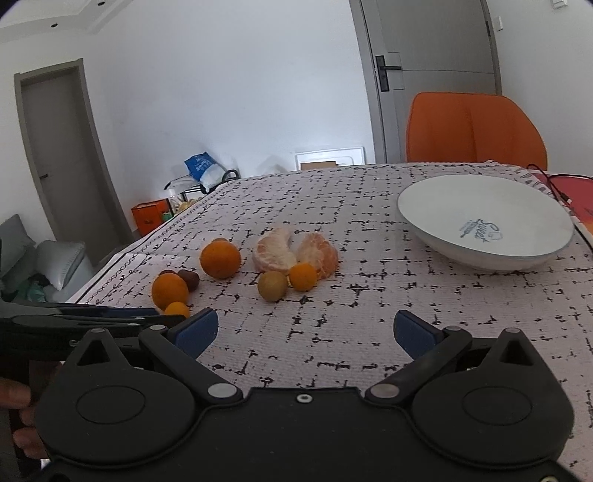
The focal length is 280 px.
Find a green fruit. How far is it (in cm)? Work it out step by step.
Location: (273, 285)
Edge pixels: (272, 271), (272, 302)
Span in pixels = 302 - 271 = 31 px
Physical span ~ 2.7 cm
Distance = focal length * physical span / span in pixels = 280 * 2.7 / 31 = 24.4 cm
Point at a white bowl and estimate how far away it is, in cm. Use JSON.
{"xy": [481, 208], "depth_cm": 29.5}
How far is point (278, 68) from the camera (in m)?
1.54
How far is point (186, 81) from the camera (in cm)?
171.9
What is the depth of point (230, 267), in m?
0.27
